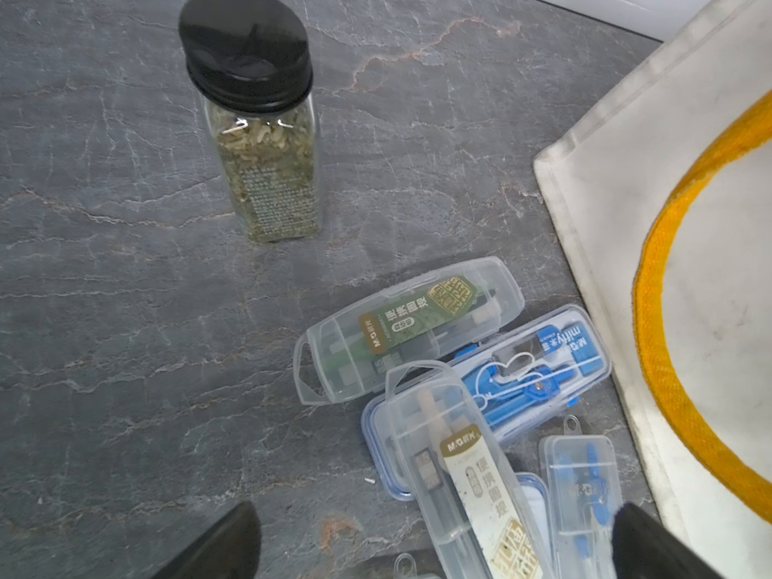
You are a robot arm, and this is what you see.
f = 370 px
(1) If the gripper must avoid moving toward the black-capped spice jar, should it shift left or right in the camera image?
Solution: Right
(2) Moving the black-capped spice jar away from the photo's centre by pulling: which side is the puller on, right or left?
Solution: Left
